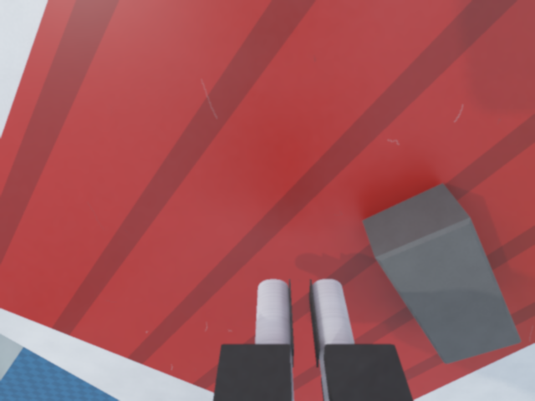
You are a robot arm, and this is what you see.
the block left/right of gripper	right
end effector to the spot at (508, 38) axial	25 mm
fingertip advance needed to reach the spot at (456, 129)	26 mm
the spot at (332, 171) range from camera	149 mm
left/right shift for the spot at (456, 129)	right by 62 mm
